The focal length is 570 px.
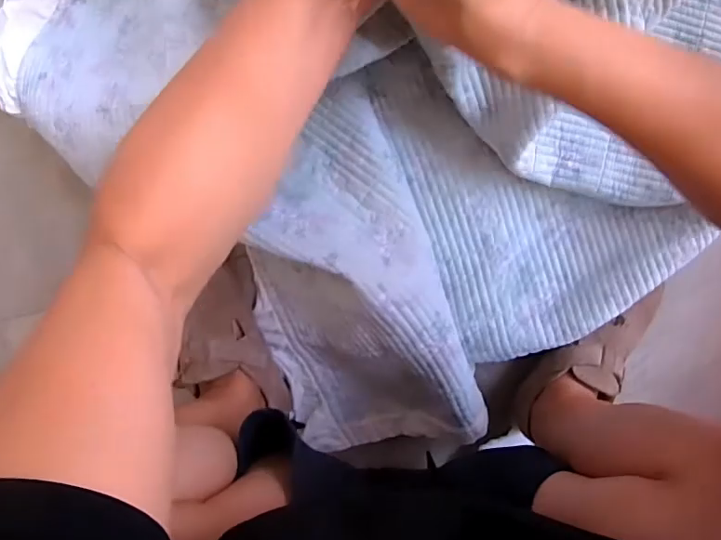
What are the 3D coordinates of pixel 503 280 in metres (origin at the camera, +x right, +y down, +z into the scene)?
(0.132, 0.011, 0.519)

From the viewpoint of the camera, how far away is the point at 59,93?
374 millimetres

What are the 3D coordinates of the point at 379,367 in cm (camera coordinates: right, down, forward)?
(1.8, 9.3, 53.4)

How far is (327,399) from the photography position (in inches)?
23.65

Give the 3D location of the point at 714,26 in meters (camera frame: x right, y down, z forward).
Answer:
(0.311, -0.197, 0.390)

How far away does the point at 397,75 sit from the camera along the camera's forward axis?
460mm

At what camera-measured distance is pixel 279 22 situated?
235mm

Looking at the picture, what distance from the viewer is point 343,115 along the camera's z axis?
44.3 centimetres

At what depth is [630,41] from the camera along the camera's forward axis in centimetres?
21.3

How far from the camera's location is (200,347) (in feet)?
1.651

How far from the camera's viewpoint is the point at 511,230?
51.6 cm

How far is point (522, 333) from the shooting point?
1.671 ft

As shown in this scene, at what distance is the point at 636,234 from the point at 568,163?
3.67 inches
